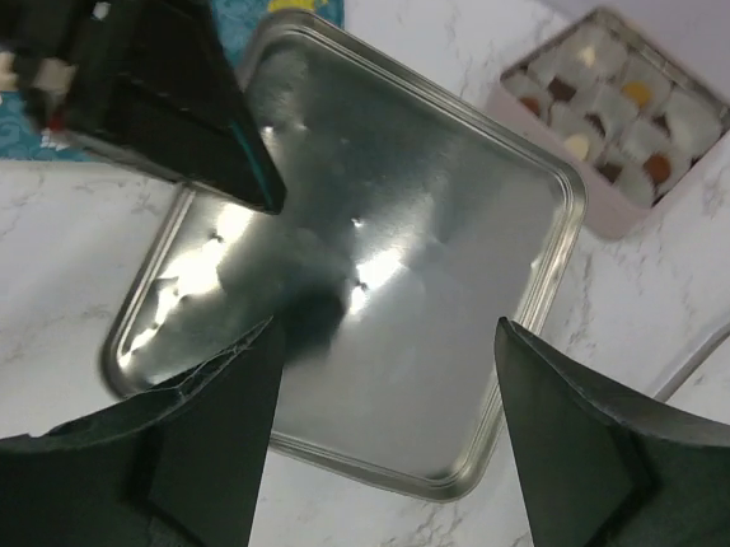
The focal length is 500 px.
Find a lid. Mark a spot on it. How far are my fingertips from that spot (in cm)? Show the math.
Where the fingertips would meet: at (387, 334), depth ≈ 14.9 cm
Lid: at (408, 201), depth ≈ 25.0 cm
Forward = object depth - fingertip depth = 25.0 - 14.9 = 10.1 cm
Right of the fingertips ≈ 1.0 cm
Down from the fingertips ≈ -5.2 cm
Total distance = √(forward² + right² + down²) = √(10.1² + 1.0² + (-5.2)²) = 11.4 cm
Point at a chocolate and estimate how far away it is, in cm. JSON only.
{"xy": [564, 89], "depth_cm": 48.9}
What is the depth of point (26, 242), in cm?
38.2
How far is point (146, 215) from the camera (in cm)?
40.5
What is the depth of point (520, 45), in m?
0.542
